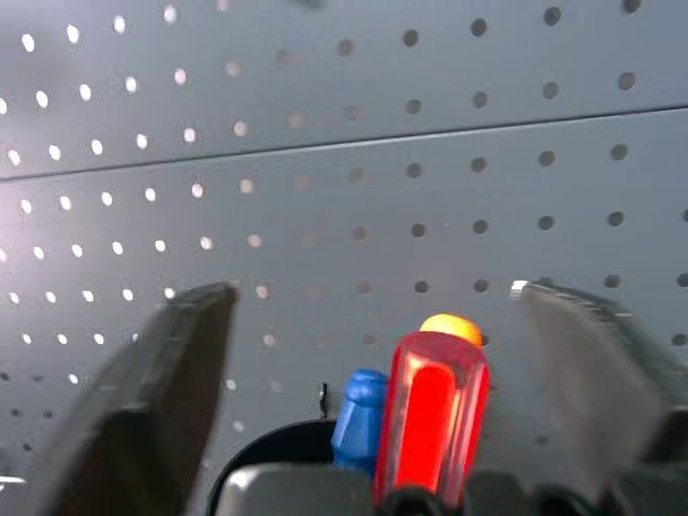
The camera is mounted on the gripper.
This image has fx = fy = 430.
The spot at (413,57) to the spot at (667,450), how far? Give it in millimetres. Return JSON. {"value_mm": 159}
The spot at (490,115) to the spot at (392,122), how far? Give it in millimetres. Return JSON. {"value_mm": 40}
The spot at (166,100) to the spot at (541,88), how far? Give it in millimetres. Return JSON. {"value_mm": 163}
Could you estimate how far the spot at (392,122) is from the camera? Give it in millimetres. Return JSON. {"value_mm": 181}
Estimate depth: the spot at (541,88). Give it in millimetres. Return JSON. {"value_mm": 167}
Which of the spot at (413,57) and the spot at (667,450) is the camera farther from? Return JSON. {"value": "spot at (413,57)"}
